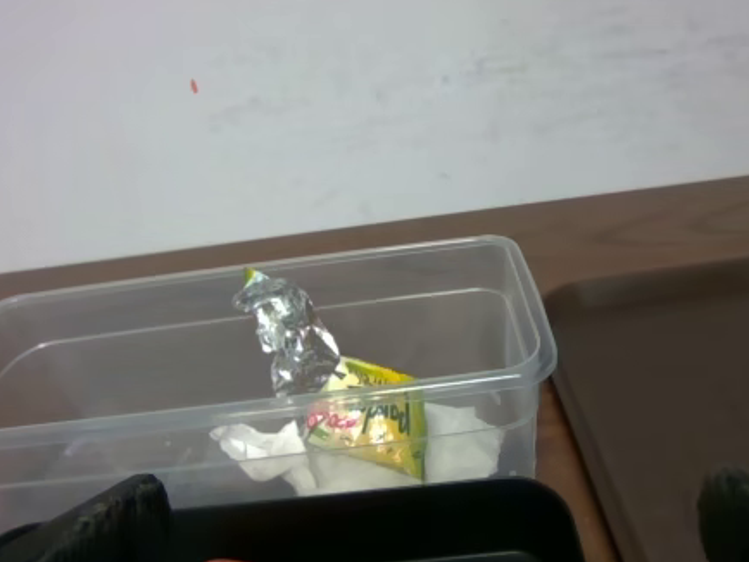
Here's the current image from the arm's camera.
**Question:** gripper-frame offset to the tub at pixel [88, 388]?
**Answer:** 233 mm left, 144 mm down, 238 mm forward

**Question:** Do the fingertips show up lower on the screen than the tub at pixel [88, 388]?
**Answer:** yes

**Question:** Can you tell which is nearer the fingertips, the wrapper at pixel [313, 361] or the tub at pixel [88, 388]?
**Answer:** the wrapper

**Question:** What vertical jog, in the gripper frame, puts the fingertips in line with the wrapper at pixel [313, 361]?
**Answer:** 97 mm down

